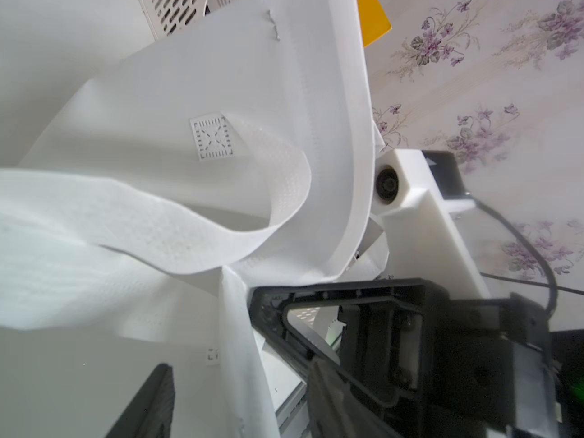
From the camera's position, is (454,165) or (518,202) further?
(518,202)

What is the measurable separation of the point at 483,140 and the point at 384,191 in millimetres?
624

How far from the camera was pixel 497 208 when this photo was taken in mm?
710

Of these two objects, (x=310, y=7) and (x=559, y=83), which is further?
(x=559, y=83)

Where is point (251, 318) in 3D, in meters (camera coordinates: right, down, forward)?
(-0.018, 0.039, 0.129)

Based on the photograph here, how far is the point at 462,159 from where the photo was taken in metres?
0.717

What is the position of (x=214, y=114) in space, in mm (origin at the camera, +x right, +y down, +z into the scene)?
(-34, -42, 125)

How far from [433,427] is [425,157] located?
12.0cm

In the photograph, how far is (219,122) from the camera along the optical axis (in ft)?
0.412

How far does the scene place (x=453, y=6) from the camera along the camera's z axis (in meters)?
0.663

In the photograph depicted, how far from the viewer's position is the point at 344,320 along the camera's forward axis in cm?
16.2

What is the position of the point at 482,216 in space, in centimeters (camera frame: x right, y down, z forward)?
(39.7, -0.8, 72.4)

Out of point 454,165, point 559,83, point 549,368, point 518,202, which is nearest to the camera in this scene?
point 549,368

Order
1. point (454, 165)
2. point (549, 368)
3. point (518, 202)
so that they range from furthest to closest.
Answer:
point (518, 202)
point (454, 165)
point (549, 368)

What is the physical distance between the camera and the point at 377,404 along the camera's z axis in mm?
132

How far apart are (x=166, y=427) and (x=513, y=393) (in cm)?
11.6

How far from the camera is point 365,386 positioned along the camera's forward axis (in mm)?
143

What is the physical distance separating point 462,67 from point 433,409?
2.366ft

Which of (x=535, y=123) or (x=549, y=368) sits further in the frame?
(x=535, y=123)

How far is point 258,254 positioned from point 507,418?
0.099 m

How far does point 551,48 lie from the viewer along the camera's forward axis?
2.045 feet

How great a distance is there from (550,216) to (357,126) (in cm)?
73.7

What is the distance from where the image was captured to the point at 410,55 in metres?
0.714
